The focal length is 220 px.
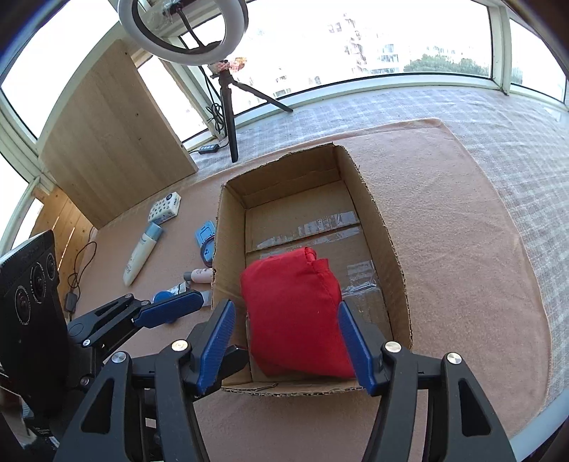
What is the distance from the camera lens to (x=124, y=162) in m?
0.418

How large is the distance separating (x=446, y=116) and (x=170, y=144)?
588 millimetres

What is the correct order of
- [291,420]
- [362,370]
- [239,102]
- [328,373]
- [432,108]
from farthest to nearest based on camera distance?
[239,102] > [432,108] > [291,420] > [328,373] > [362,370]

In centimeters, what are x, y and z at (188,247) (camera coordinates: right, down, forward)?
(-16.4, 0.0, 34.4)

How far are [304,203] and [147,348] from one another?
0.337 m

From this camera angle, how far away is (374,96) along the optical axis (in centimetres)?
38.7

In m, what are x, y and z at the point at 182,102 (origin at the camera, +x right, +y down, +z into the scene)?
(-0.272, -0.379, 0.438)

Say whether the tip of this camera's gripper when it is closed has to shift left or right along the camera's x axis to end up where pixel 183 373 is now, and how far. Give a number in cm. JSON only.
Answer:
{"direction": "left", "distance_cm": 3.8}

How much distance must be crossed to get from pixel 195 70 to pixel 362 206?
0.477 m

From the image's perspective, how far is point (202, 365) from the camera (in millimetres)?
68

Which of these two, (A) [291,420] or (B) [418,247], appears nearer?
(A) [291,420]

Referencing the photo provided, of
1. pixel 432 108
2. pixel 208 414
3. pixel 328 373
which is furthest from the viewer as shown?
pixel 432 108

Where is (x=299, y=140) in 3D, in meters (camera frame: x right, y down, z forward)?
(0.025, -0.200, 0.378)

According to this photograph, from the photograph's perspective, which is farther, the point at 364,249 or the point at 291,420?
the point at 364,249

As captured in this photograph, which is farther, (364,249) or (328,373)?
(364,249)

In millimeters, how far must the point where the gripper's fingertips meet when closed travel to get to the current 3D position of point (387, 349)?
70

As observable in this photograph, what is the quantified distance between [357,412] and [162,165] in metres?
0.582

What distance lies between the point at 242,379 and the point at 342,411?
10.5cm

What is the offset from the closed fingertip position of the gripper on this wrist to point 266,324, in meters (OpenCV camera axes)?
(-0.017, 0.026, 0.038)

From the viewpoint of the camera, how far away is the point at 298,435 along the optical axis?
0.532 feet

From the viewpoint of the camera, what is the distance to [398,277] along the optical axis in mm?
155

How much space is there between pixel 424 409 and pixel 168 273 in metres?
0.404

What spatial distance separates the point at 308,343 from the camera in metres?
0.154

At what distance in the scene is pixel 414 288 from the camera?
0.196 m

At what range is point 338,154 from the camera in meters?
0.252

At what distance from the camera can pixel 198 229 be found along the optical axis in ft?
1.142

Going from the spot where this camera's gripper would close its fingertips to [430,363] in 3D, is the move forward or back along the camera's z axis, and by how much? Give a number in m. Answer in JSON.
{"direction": "back", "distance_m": 0.066}
